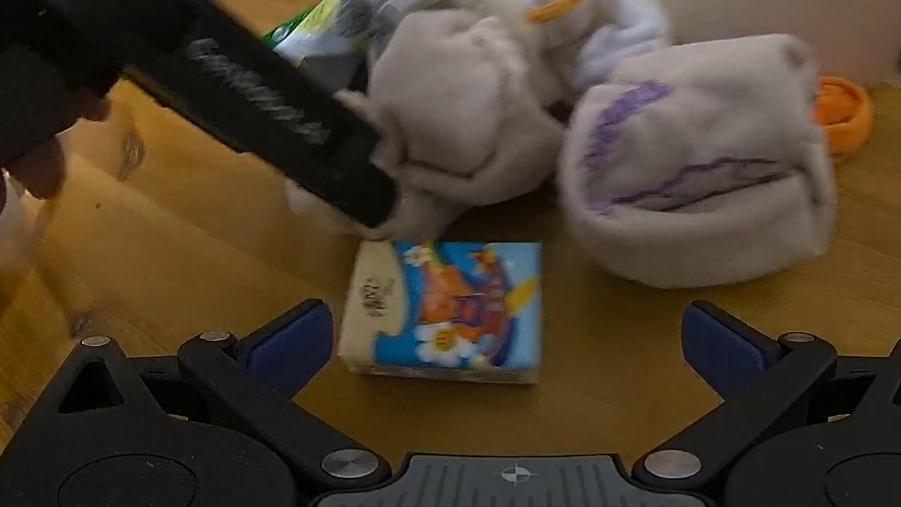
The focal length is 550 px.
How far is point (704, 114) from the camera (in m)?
0.146
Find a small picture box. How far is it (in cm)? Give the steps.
Location: (445, 308)
Edges: (343, 310), (542, 313)
Size in the image = sqrt((542 - 343)**2 + (313 - 310)**2) = 199 px
Physical size ~ 6.6 cm
Distance from the camera = focal length * physical size / size in the image = 550 * 6.6 / 199 = 18.2 cm
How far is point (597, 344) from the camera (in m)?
0.180
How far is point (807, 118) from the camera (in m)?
0.147
